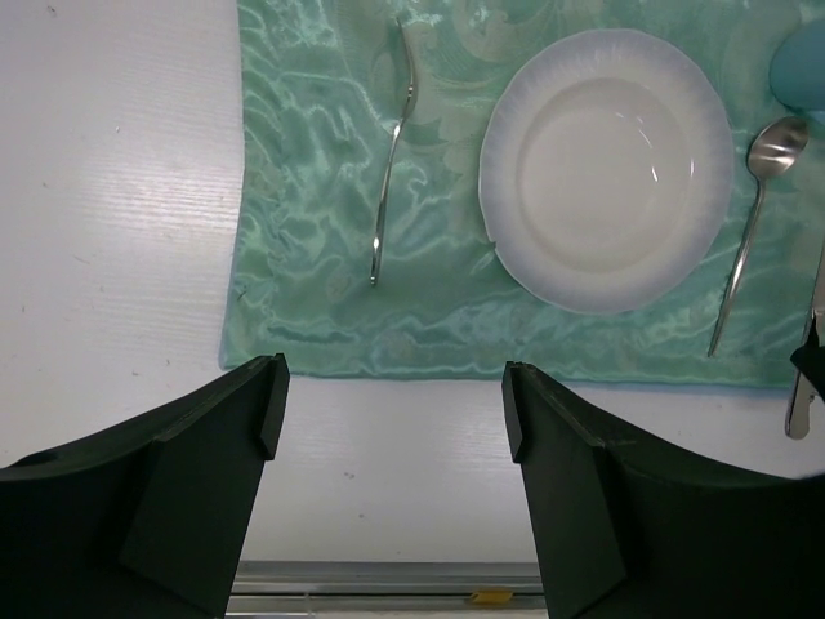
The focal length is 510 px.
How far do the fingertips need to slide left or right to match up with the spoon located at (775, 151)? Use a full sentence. With respect to the gripper tips, the lateral displacement of the spoon located at (775, 151) is 30.8 cm to the right.
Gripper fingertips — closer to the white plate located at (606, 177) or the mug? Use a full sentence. Of the white plate and the mug, the one closer to the gripper's fingertips is the white plate.
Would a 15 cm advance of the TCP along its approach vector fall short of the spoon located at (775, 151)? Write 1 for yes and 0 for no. 1
